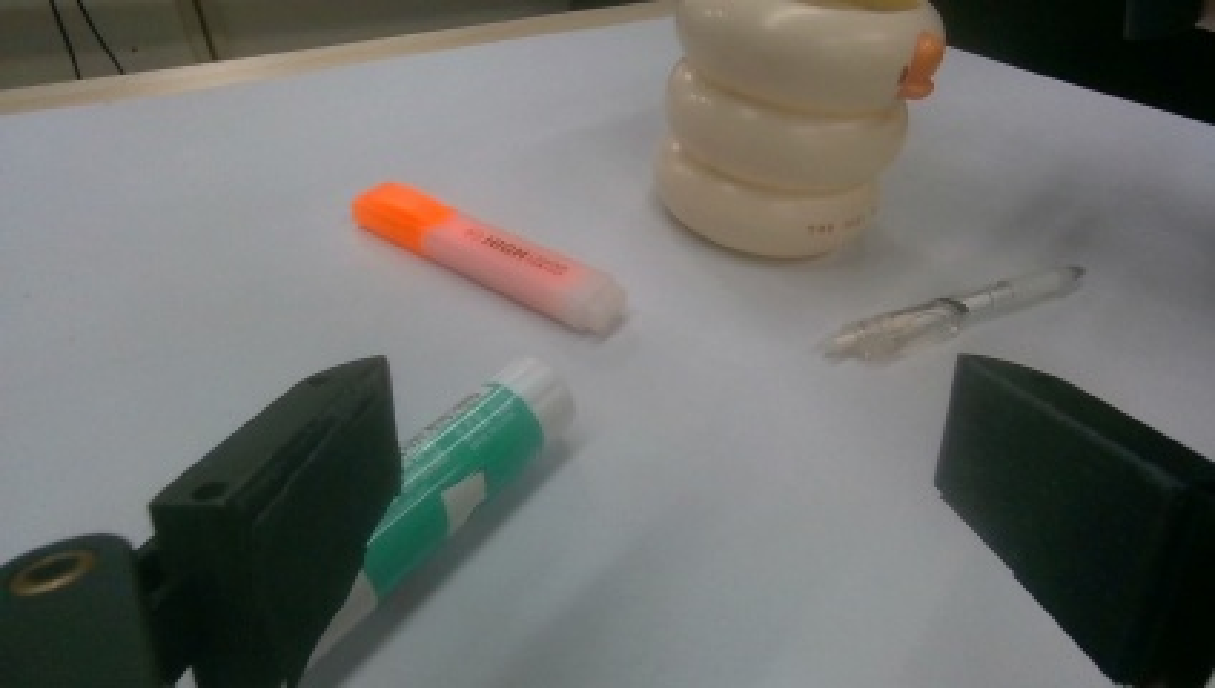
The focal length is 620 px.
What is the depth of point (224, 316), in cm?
21.5
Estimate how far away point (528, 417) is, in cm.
16.7
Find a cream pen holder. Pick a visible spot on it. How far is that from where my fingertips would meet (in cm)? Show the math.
Where the fingertips would meet: pixel (660, 385), depth ~ 11.4 cm
Cream pen holder: pixel (798, 73), depth ~ 21.4 cm
Ahead = object depth - fingertip depth = 21.4 - 11.4 = 10.0 cm
Right of the fingertips ~ 5.6 cm
Down from the fingertips ~ -10.1 cm
Total distance = sqrt(ahead**2 + right**2 + down**2) = sqrt(10.0**2 + 5.6**2 + (-10.1)**2) = 15.3 cm
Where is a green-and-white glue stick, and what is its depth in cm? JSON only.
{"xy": [474, 448], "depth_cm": 15.6}
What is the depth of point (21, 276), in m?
0.22
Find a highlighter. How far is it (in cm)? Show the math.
Pixel: (502, 262)
Edges: (477, 280), (500, 230)
Size in pixels = sqrt((500 - 477)**2 + (280 - 230)**2) = 55 px
Physical size ~ 2.2 cm
Depth = focal length * physical size / size in pixels = 620 * 2.2 / 55 = 24.8 cm
